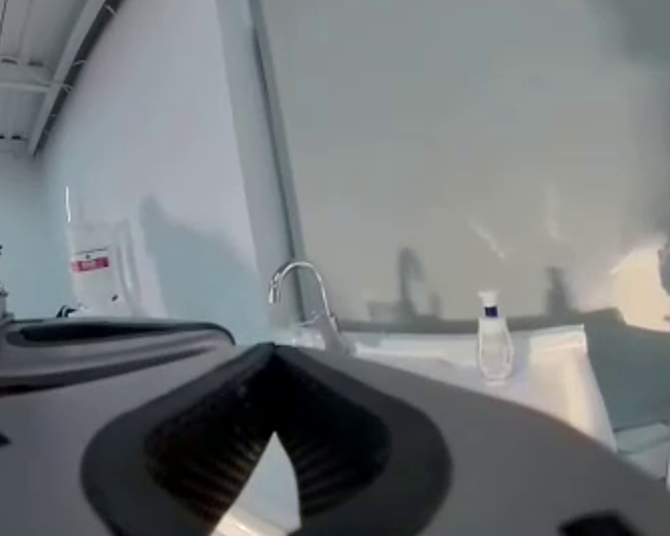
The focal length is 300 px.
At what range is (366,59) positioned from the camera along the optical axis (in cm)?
70.1

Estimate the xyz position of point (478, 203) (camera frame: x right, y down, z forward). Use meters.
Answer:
(0.329, -0.135, 0.663)

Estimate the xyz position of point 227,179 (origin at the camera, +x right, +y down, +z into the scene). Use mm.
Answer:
(-321, -259, 844)

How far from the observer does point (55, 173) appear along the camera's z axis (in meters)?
2.097

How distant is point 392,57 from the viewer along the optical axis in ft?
2.194

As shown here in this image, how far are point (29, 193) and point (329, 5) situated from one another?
4.068m

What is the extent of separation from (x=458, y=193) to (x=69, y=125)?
282.8 cm

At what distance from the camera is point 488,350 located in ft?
1.624

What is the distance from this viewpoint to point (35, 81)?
138.8cm

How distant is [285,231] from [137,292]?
925 millimetres

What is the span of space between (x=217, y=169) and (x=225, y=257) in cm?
28.1

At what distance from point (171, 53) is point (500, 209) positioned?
1.256m

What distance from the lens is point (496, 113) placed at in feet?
1.956

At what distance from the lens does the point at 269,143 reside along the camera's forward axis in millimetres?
896

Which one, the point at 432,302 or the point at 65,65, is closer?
the point at 432,302

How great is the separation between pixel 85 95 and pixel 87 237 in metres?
1.223

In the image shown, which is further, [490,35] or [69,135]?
[69,135]

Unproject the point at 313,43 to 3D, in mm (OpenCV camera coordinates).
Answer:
(-45, -672, 757)

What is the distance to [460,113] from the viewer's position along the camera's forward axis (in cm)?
63.3

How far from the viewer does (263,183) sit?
87.2 centimetres

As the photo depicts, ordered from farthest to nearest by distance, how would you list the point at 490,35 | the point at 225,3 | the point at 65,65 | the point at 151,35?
the point at 65,65 → the point at 151,35 → the point at 225,3 → the point at 490,35

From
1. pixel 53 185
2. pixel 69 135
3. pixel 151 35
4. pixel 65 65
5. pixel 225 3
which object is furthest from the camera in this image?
pixel 53 185

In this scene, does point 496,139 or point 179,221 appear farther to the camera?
point 179,221
